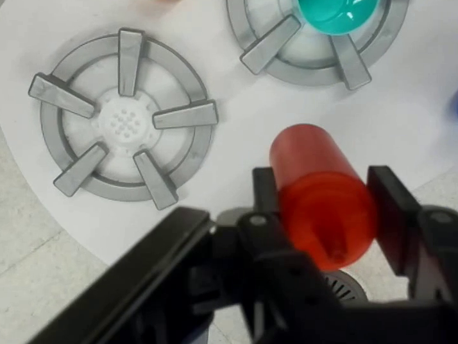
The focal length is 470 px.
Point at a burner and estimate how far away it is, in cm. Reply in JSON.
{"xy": [127, 120], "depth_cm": 35.9}
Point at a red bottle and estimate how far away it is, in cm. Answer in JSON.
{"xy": [327, 203], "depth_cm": 15.3}
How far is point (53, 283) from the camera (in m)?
0.938
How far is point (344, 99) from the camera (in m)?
0.366
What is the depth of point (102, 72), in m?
0.356
